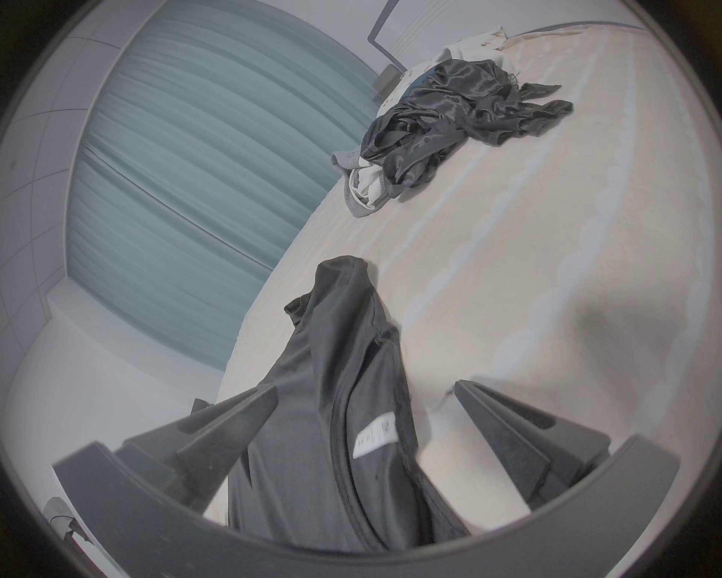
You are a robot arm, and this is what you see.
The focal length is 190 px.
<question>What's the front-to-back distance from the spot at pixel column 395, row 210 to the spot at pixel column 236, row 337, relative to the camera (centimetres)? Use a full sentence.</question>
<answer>The difference in camera distance, the spot at pixel column 236, row 337 minus the spot at pixel column 395, row 210, is 159.0 cm.</answer>
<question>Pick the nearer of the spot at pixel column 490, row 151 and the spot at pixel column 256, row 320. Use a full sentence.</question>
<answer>Out of the spot at pixel column 490, row 151 and the spot at pixel column 256, row 320, closest to the camera is the spot at pixel column 490, row 151.</answer>
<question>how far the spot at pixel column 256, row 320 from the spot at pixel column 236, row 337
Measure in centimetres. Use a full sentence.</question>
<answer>The straight-line distance between the spot at pixel column 256, row 320 and the spot at pixel column 236, row 337 is 143.4 cm.</answer>
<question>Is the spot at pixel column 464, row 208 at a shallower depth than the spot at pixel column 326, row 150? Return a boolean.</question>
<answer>True</answer>
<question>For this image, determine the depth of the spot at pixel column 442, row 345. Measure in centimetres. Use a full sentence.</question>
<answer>The range from the camera to the spot at pixel column 442, row 345 is 12.1 cm.</answer>
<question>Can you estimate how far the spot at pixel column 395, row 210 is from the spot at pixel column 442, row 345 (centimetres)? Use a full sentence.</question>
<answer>distance from the spot at pixel column 442, row 345 to the spot at pixel column 395, row 210 is roughly 21.0 cm</answer>
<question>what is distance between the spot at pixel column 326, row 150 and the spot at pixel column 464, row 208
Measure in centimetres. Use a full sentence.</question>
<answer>The estimated distance from the spot at pixel column 464, row 208 to the spot at pixel column 326, row 150 is 140.5 cm.</answer>
